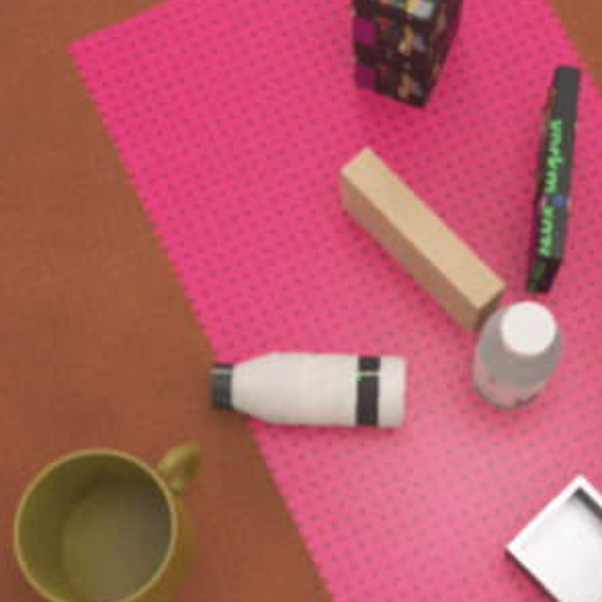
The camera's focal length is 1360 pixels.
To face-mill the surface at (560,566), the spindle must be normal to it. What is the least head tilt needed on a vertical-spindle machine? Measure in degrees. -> 0
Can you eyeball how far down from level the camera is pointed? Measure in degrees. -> 74
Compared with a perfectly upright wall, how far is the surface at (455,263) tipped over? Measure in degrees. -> 90
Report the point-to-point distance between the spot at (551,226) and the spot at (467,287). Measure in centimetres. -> 6
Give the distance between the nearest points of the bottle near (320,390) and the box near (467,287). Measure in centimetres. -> 5
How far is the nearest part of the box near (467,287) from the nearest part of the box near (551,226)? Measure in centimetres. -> 2
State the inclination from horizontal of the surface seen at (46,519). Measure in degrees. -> 89
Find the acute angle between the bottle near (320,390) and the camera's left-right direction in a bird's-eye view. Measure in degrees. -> 3
